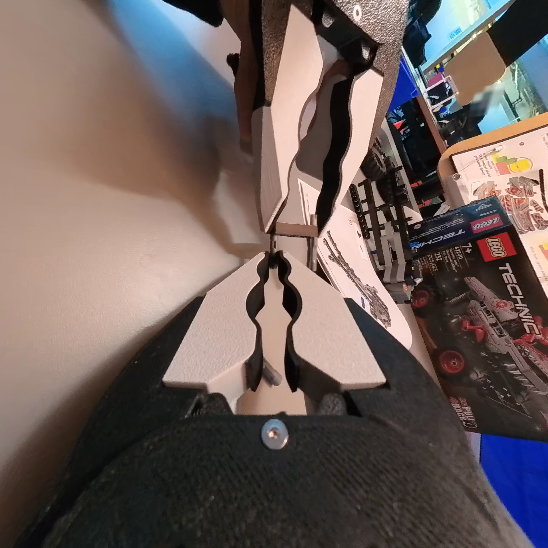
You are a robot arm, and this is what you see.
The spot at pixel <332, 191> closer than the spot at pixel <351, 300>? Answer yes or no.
No.
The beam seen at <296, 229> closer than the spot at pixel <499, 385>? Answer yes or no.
Yes.
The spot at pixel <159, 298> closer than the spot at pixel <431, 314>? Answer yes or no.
Yes.
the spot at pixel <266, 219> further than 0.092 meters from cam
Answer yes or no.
Yes.
